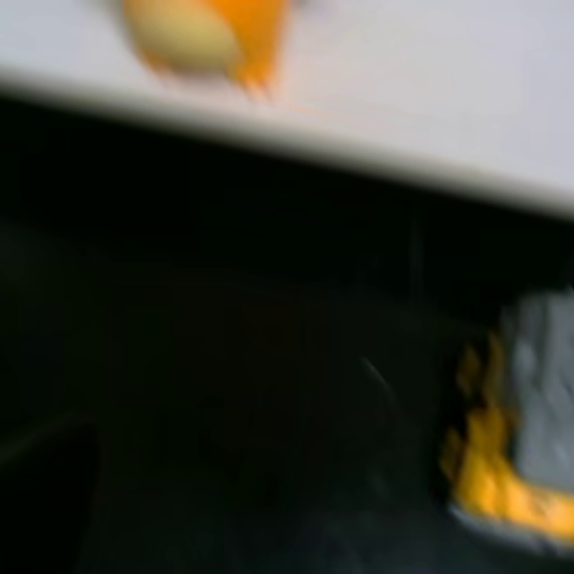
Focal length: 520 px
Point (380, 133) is 0 millimetres above the shelf.
